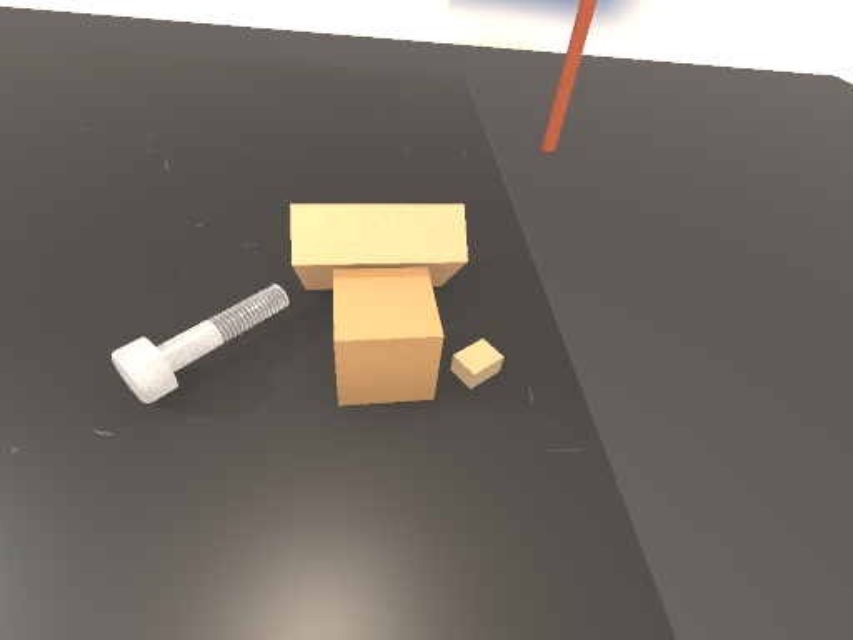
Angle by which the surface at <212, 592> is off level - 0 deg
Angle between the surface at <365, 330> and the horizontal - 1 deg
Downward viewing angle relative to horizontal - 43 deg
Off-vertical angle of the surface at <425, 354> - 0 deg
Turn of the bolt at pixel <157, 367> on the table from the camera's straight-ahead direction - 35 deg
